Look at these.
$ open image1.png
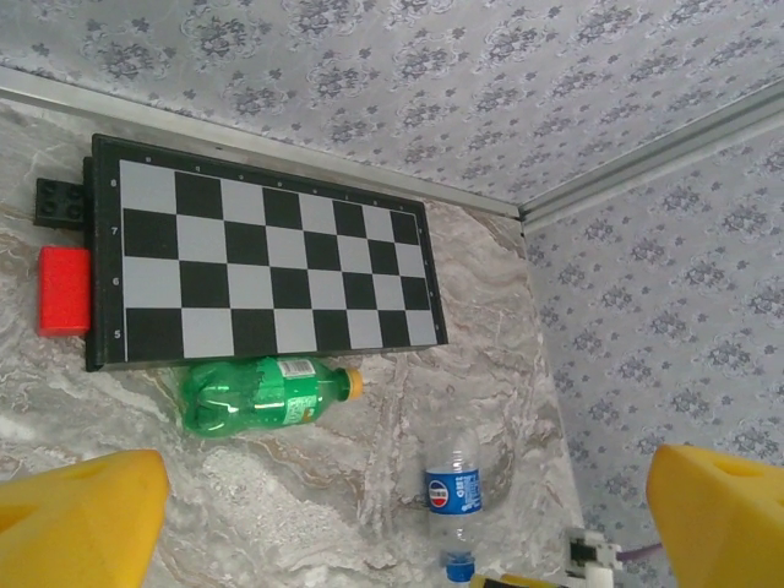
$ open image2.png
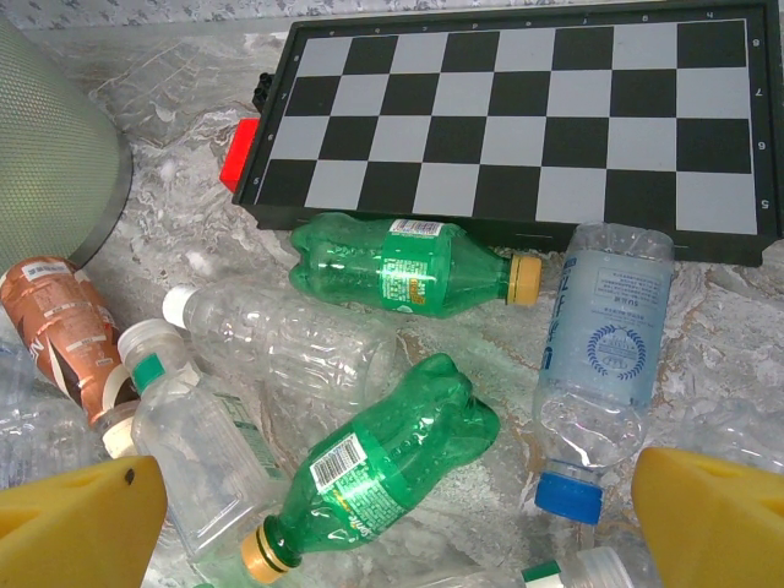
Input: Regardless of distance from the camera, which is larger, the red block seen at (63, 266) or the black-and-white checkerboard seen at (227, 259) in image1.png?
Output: the black-and-white checkerboard
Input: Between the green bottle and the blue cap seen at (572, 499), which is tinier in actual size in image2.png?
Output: the blue cap
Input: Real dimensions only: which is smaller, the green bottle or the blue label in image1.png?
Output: the blue label
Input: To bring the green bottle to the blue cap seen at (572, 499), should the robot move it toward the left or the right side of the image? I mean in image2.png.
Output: right
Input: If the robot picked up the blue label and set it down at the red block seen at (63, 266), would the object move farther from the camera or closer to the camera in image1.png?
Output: closer
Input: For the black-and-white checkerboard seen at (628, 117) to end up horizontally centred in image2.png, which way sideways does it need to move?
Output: left
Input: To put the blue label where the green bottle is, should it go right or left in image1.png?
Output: left
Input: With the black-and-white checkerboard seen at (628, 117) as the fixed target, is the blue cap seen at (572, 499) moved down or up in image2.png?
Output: up
